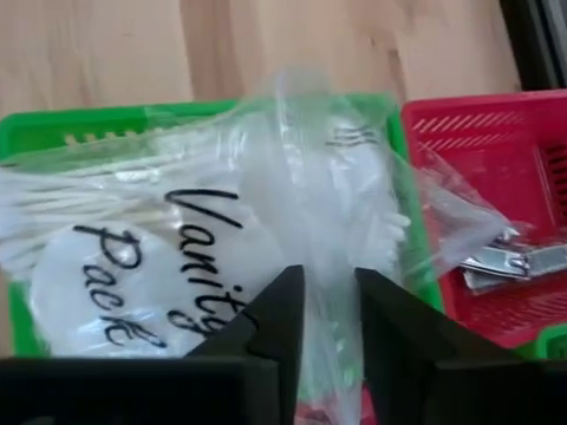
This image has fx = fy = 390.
Exercise: find the lateral displacement from the fingertips to the thin silver sachet located at 516,262. In cm, please. Format: JSON Use signs: + is right.
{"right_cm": 11.8}
what's the forward distance to the thin silver sachet located at 516,262 from the fingertips along the tool axis
In cm, please. Format: JSON
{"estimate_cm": 10.1}
To grab the red bin located at 553,202, do I steer left or right? Format: JSON
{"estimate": "right"}
Tell me whether the jaws would still fall short of the red bin located at 553,202 once pushed 29 cm along their axis. Format: JSON
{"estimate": false}
